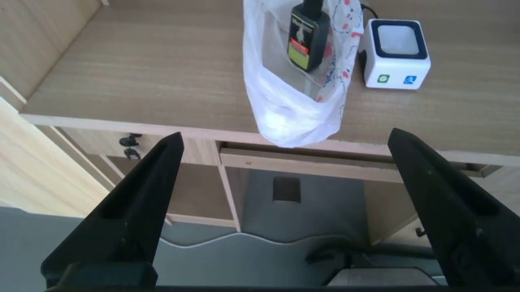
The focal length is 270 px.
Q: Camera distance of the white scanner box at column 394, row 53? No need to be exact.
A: about 43 cm
